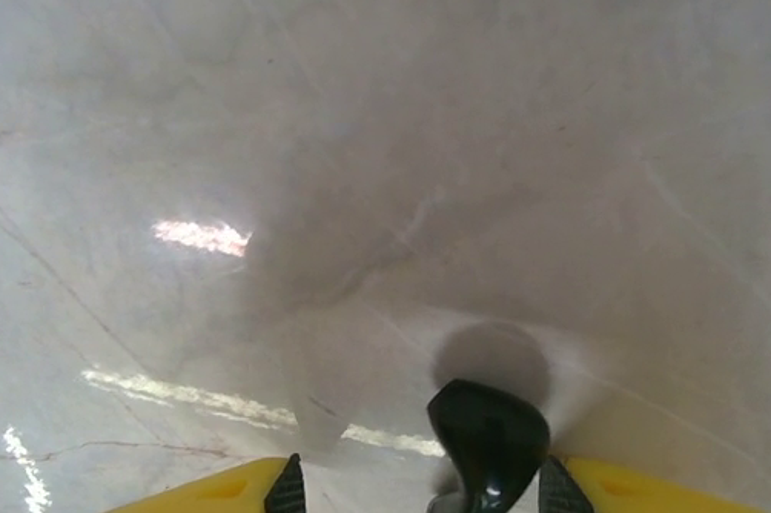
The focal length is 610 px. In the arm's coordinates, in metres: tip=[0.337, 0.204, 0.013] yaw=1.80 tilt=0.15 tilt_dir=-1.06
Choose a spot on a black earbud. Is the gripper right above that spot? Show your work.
Black earbud: at (483, 450)
Where the gripper would land: (425, 473)
Error right in the picture ≈ 0.008 m
Error up in the picture ≈ 0.012 m
Picture right, in the arm's axes = (cos(yaw), sin(yaw)) = (cos(1.80), sin(1.80)) = (-0.227, 0.974)
Picture up, in the arm's axes = (-sin(yaw), cos(yaw)) = (-0.974, -0.227)
Move = error right * picture right + error up * picture up = 0.008 * (-0.227, 0.974) + 0.012 * (-0.974, -0.227) = (-0.014, 0.005) m
New position = tip + move = (0.337, 0.204) + (-0.014, 0.005) = (0.323, 0.209) m
Distance to move = sqrt((-0.014)^2 + 0.005^2) = 0.015 m
Lined up (within 0.02 m)? 0.015 < 0.02, so yes
